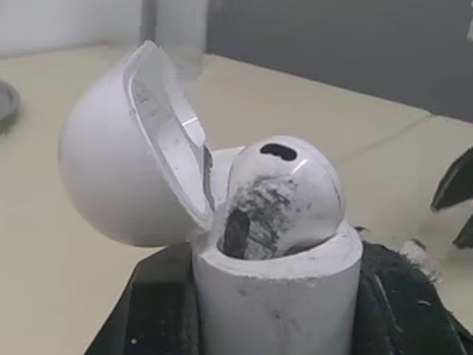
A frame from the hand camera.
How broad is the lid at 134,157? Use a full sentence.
The breadth of the lid at 134,157 is about 1.9 centimeters.

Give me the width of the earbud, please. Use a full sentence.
For the earbud, the width is 1.4 centimeters.

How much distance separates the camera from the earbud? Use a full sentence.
In this image, the depth of the earbud is roughly 7.3 centimeters.

